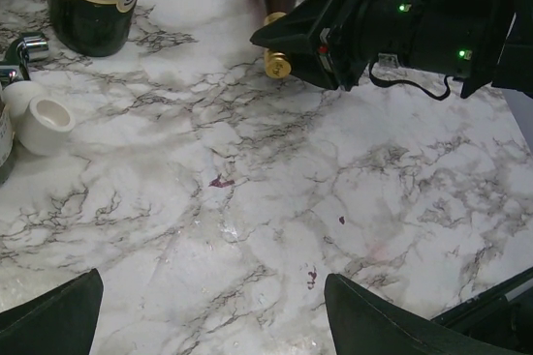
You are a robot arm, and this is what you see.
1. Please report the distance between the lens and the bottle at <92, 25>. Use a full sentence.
The distance between the lens and the bottle at <92, 25> is 32.5 cm.
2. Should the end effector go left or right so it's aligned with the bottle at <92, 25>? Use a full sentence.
To line up with the bottle at <92, 25>, the gripper must shift left.
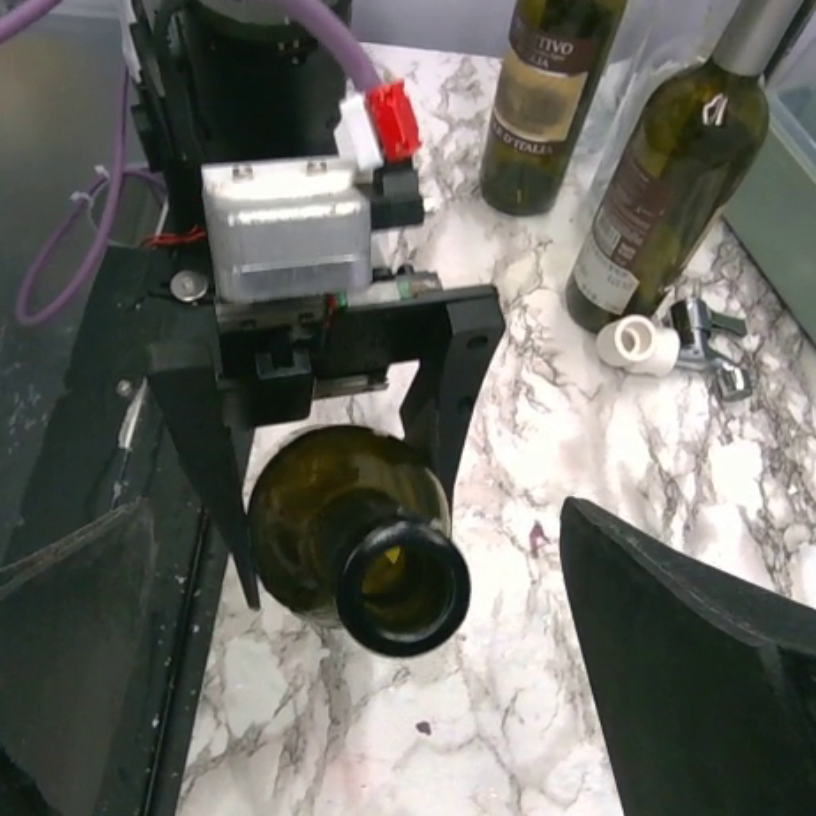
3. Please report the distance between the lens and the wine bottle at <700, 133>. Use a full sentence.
The distance between the lens and the wine bottle at <700, 133> is 39.5 cm.
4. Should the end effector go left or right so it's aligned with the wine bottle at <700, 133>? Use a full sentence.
To line up with the wine bottle at <700, 133>, the gripper must shift right.
